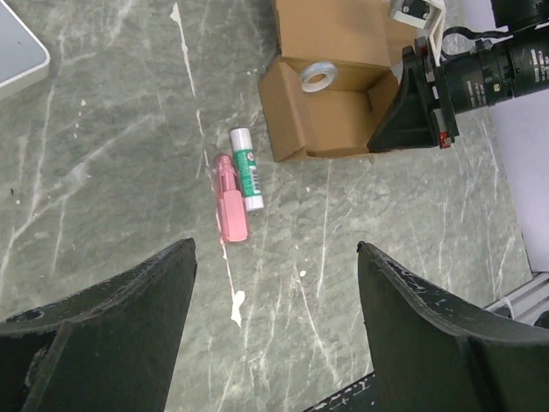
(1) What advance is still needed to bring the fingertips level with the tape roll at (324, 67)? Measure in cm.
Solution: 29.7cm
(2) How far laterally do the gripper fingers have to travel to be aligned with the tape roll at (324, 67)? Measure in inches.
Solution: right: 1.5in
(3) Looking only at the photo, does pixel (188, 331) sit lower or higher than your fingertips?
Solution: lower
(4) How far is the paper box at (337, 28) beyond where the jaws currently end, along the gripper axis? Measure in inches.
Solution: 13.7in
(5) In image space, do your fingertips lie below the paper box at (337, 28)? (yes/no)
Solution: yes
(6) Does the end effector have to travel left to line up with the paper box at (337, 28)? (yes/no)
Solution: no
